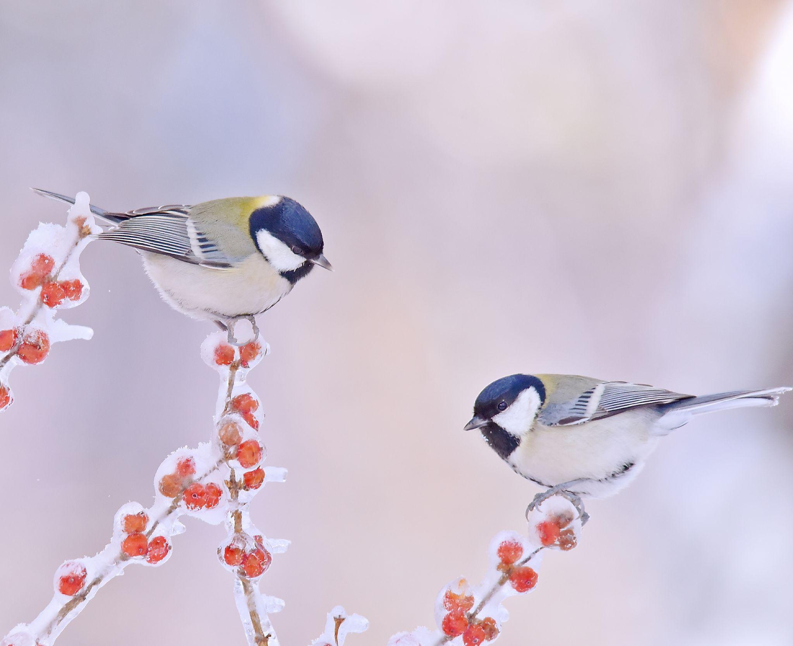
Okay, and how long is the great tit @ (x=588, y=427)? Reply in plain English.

Looks like 0.14 m.

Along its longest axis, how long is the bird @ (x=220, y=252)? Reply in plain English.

Looks like 0.14 m.

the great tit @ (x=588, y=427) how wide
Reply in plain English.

Roughly 0.05 m.

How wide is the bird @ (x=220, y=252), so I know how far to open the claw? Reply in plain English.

Looks like 0.06 m.

